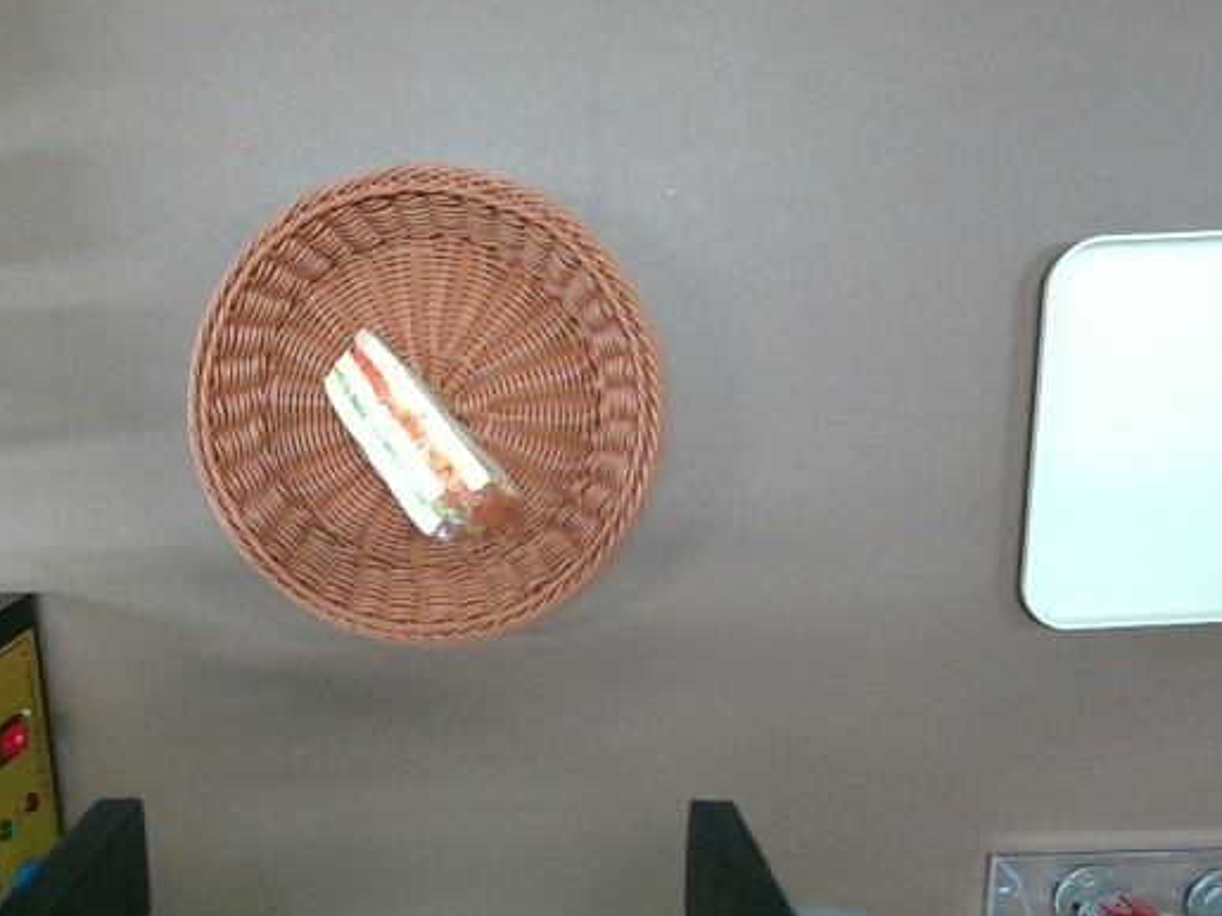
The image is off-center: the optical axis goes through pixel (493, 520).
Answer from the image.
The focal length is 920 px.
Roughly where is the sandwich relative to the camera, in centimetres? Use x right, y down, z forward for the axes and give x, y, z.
-4.4, -4.7, 52.7

